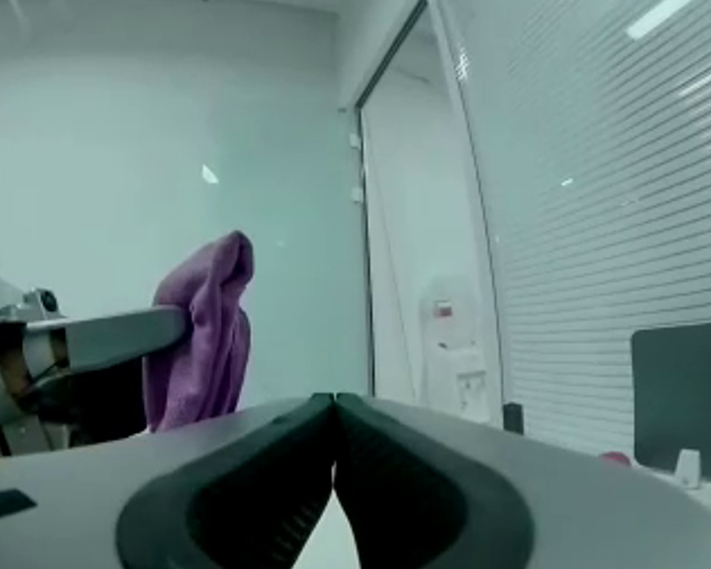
Camera-wise, the cloth at 204,326 or pixel 463,134, which is closer?
Answer:
the cloth at 204,326
What's the range from the camera to pixel 233,14?
Answer:
6.1 feet
Camera-wise, pixel 34,39 or pixel 226,443, which is closer?
Answer:
pixel 226,443
the depth at pixel 120,37?
Answer:
5.2 feet
Where along the depth axis is pixel 75,224, counting from the camera?
Answer:
4.8 feet
How long would a straight line from the cloth at 204,326 to pixel 226,443 be?
Answer:
0.4 feet
How far apart, point to point, are pixel 204,41 and pixel 463,134?
Answer:
6.4 feet
